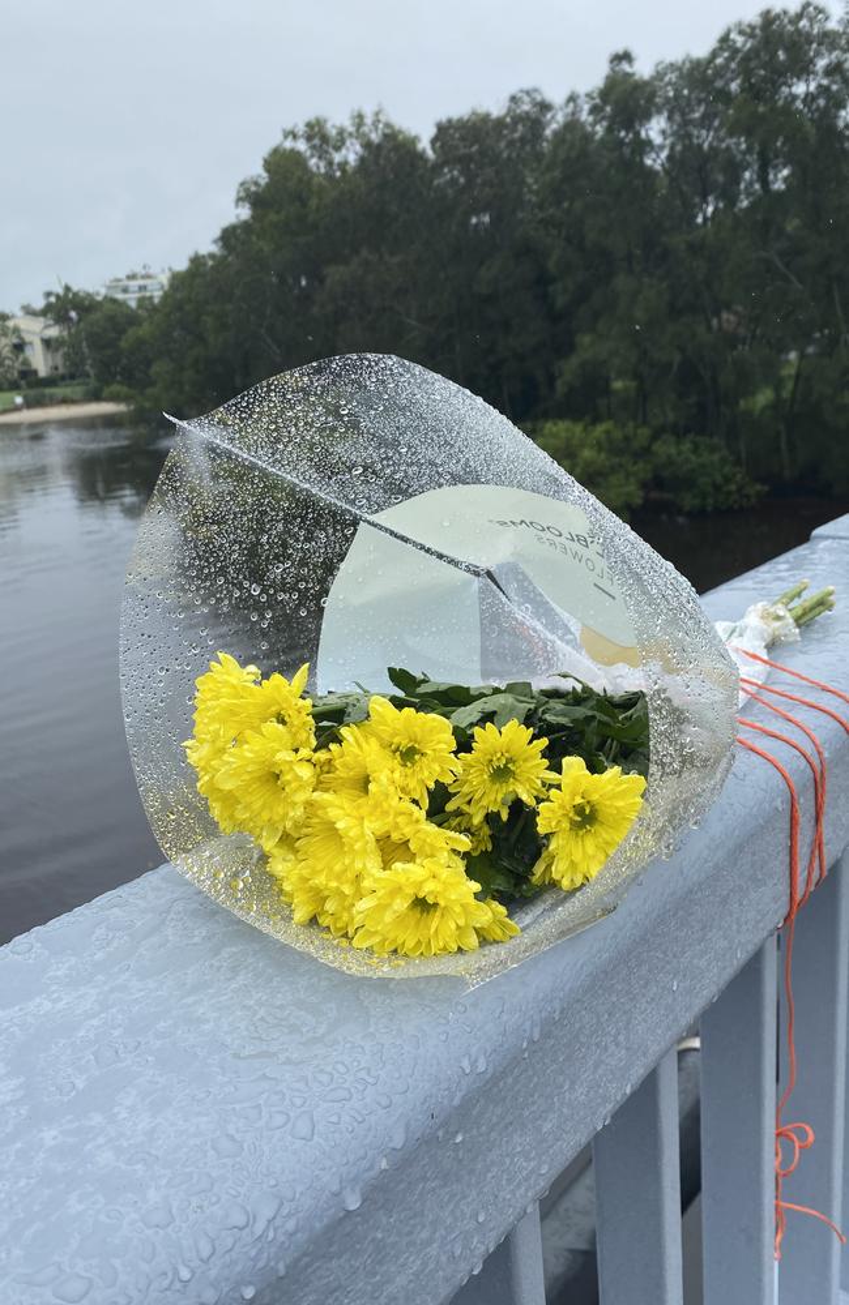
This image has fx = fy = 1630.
gripper aperture needed for the yellow chrysanthemum @ x=421, y=910? In millimeters, please. Return JSON.
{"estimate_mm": 63}
Determine whether the wet plastic wrap is wider than 250 millimeters. Return JSON.
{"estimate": true}
Which is the more faraway one, the yellow petal cluster @ x=382, y=809 or the wet plastic wrap? Return JSON.
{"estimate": "wet plastic wrap"}
